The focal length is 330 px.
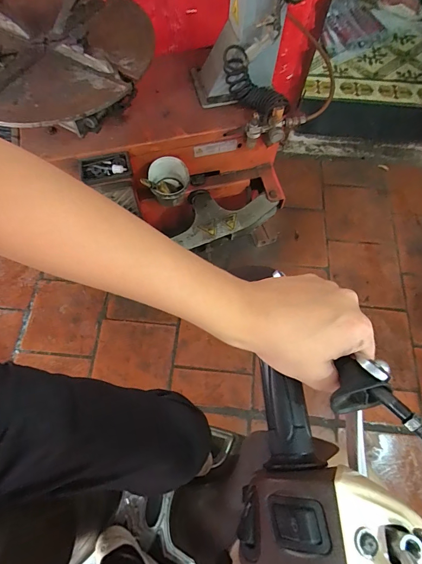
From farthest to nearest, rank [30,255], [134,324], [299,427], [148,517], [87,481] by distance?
1. [134,324]
2. [148,517]
3. [87,481]
4. [299,427]
5. [30,255]

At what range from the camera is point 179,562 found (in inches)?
31.64

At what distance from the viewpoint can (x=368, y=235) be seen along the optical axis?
150.5 centimetres

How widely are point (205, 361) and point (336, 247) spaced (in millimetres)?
789

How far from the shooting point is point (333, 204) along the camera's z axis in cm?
154.4

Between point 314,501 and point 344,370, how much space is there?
0.090 meters

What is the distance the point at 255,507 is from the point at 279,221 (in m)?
1.442

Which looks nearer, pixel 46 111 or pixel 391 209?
pixel 46 111

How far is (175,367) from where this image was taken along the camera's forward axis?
124.9 centimetres

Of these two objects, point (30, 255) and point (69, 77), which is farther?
point (69, 77)

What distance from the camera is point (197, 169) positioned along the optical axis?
42.77 inches

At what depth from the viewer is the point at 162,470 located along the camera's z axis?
1.372ft

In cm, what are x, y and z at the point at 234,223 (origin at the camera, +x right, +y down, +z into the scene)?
(7.4, -19.1, 107.5)

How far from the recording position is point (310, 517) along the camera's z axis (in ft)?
0.667

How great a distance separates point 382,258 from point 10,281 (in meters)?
1.592

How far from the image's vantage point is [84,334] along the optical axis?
1279 millimetres

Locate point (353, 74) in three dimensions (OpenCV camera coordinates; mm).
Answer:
(776, -1134, 1814)

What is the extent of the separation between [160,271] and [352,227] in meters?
1.486

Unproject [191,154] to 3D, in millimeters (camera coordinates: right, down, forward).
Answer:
(-61, -397, 1015)

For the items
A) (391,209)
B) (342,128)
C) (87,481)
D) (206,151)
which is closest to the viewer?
(87,481)

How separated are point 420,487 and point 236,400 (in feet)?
2.219

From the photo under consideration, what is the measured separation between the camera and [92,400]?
0.427 metres

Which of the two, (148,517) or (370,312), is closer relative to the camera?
(148,517)
